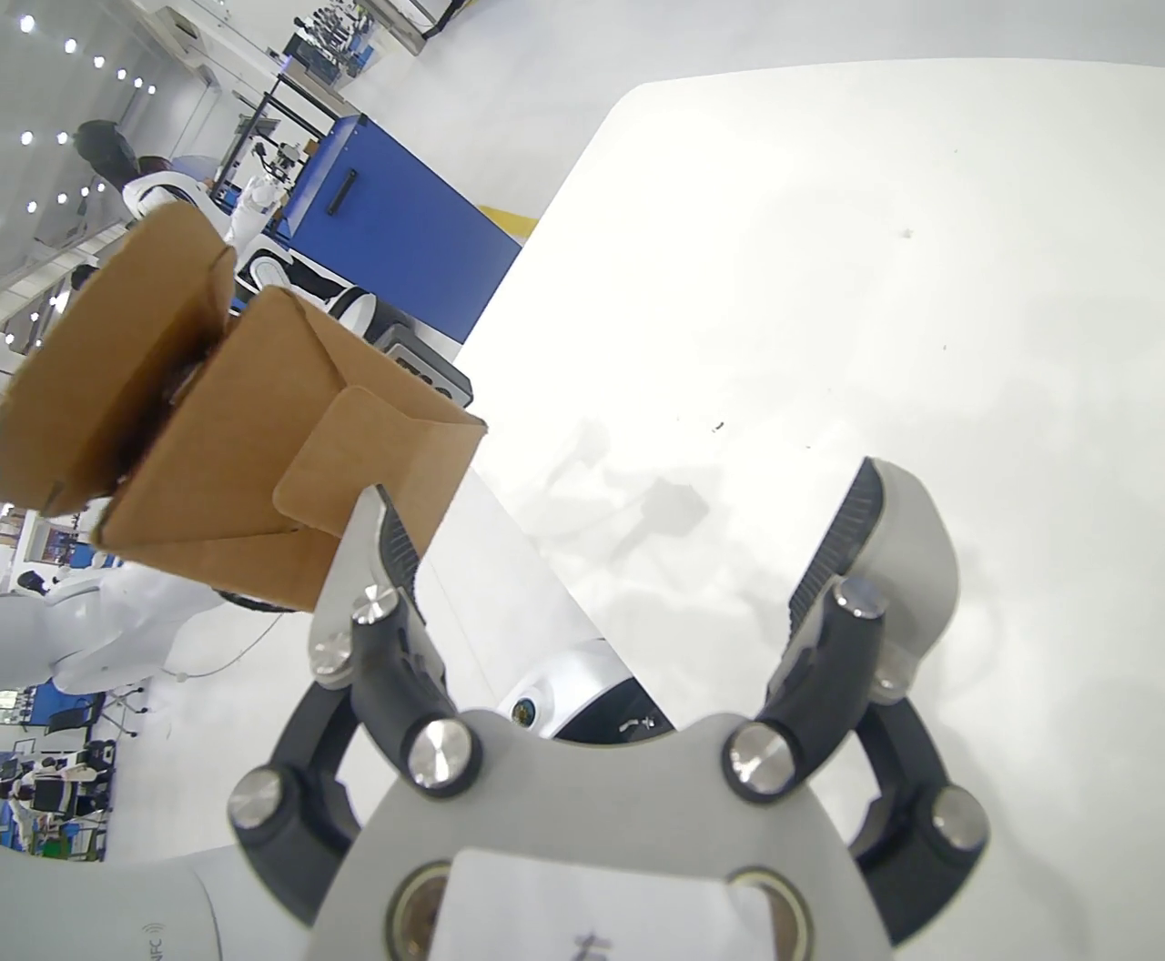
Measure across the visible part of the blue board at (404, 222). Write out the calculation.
Actual size ≈ 38.2 cm
Endpoints: (364, 288), (434, 174)
Size in pixels = √((434 − 364)² + (288 − 174)²) = 134 px
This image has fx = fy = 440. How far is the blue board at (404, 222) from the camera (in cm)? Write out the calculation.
Depth = focal length × actual size ÷ size in pixels = 440 × 38.2 ÷ 134 = 125.4 cm
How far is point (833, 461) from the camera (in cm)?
31.6
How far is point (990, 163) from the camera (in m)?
0.311
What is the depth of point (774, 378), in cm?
36.3
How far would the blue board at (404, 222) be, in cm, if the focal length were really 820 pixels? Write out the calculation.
Depth = focal length × actual size ÷ size in pixels = 820 × 38.2 ÷ 134 = 233.8 cm
